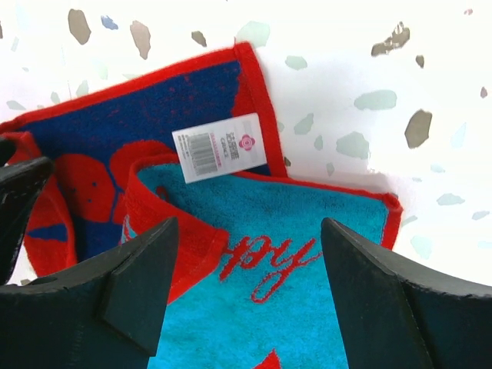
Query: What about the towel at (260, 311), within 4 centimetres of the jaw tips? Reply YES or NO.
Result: NO
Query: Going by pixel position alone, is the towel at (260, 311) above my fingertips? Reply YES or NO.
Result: NO
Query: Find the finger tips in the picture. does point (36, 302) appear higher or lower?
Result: lower
